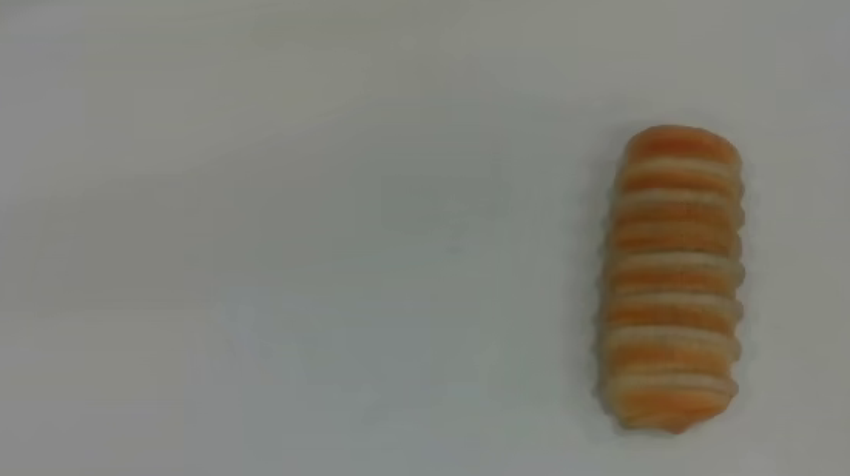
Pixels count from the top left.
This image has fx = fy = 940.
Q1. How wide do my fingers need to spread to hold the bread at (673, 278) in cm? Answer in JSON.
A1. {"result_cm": 6.4}

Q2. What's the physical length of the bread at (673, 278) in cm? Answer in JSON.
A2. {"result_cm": 14.6}

